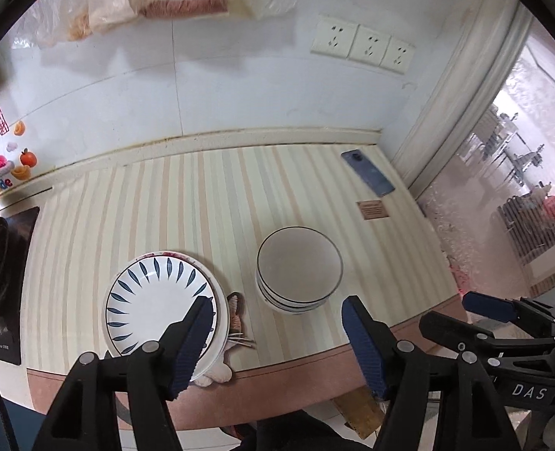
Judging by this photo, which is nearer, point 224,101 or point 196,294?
point 196,294

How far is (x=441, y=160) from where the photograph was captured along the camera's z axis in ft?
1.692

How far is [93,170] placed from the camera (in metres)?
0.443

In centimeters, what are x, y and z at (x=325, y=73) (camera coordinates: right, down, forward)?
(10.4, -33.1, 43.0)

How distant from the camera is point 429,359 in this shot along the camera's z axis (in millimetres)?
68

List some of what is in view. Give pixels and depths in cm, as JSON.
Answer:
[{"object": "blue-leaf plate", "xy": [155, 302], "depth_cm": 31.6}]

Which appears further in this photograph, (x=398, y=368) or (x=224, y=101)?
(x=224, y=101)

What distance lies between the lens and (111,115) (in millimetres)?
367

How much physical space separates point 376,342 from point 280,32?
0.478 meters

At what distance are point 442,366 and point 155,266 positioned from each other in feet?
1.212

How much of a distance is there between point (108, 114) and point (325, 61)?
470 mm

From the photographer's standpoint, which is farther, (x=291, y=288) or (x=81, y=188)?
(x=81, y=188)

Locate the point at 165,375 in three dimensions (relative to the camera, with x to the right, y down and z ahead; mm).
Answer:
(-38, 51, 62)

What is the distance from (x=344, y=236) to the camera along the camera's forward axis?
45.2cm

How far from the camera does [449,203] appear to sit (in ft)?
1.726

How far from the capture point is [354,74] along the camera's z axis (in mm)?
438

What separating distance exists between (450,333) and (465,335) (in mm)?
11

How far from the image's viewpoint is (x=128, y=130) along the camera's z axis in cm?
41.6
